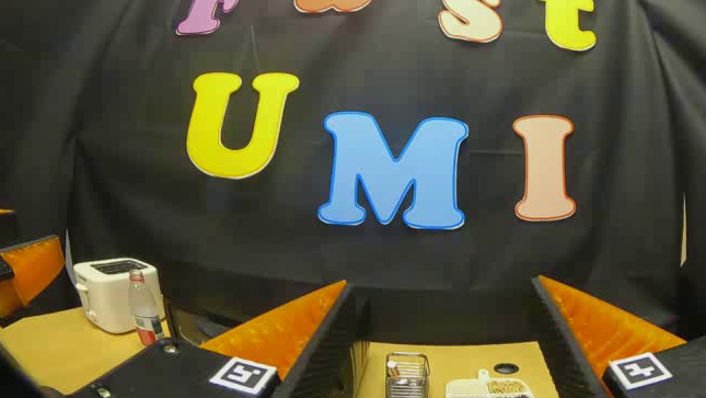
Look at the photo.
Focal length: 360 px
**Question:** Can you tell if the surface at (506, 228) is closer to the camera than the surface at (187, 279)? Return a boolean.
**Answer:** True

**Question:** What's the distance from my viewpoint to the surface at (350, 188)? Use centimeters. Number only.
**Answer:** 81.9

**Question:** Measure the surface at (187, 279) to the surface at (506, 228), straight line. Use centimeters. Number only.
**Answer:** 85.5

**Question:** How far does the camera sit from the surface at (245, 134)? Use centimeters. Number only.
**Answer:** 86.7

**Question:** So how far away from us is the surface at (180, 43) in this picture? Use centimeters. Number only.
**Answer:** 91.4

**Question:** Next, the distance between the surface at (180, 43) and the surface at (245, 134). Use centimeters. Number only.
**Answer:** 44.8

